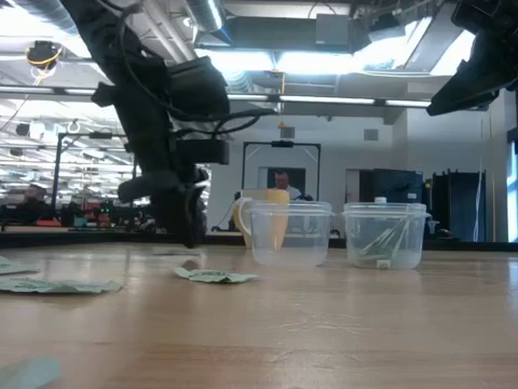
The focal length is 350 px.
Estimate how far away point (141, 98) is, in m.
0.416
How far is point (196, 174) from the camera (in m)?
0.539
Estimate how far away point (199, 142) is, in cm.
42.6
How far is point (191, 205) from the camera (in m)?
0.475
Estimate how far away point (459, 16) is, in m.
0.397
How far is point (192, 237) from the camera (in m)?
0.439
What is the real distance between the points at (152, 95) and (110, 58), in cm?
5.9
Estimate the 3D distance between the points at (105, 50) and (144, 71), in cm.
5.5
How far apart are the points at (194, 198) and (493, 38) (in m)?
0.390
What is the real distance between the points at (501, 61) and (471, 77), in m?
0.030
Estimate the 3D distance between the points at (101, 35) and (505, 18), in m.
0.435
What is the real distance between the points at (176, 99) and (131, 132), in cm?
6.6
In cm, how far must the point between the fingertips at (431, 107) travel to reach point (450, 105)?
3.0
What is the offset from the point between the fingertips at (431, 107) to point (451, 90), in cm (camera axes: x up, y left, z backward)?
1.1, -1.2, 2.6
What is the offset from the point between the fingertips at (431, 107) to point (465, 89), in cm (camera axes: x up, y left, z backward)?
1.1, -2.4, 3.1
